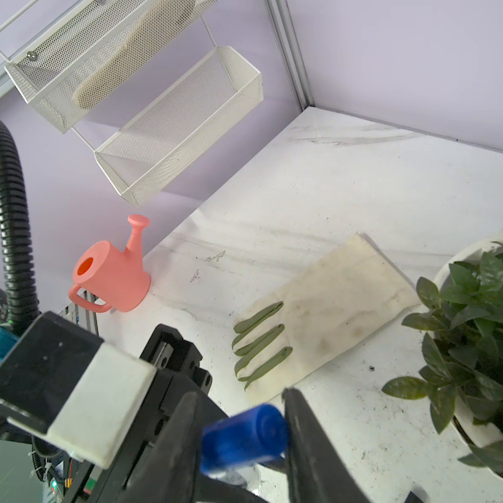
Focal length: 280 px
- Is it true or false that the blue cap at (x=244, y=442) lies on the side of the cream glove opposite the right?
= true
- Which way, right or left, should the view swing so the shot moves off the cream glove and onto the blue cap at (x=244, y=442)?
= left
